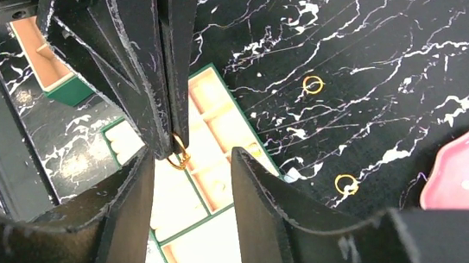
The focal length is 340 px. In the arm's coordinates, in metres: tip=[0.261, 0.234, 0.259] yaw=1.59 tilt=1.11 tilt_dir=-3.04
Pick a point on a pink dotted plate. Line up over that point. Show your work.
Pink dotted plate: pixel (446, 187)
Spot straight below the gripper: (229, 174)
Error right in the image ≈ 0.219 m
Error up in the image ≈ -0.017 m
Image right, in the arm's axes = (cos(yaw), sin(yaw)) = (cos(1.59), sin(1.59)) = (-0.019, 1.000)
Image up, in the arm's axes = (-sin(yaw), cos(yaw)) = (-1.000, -0.019)
Move = error right * image right + error up * image up = 0.219 * (-0.019, 1.000) + (-0.017) * (-1.000, -0.019) = (0.013, 0.219) m
Goal = tip + move = (0.261, 0.234) + (0.013, 0.219) = (0.274, 0.453) m
Distance to move = sqrt(0.013^2 + 0.219^2) = 0.219 m
Lined up before moving (within 0.02 m)? 0.219 >= 0.02, so no
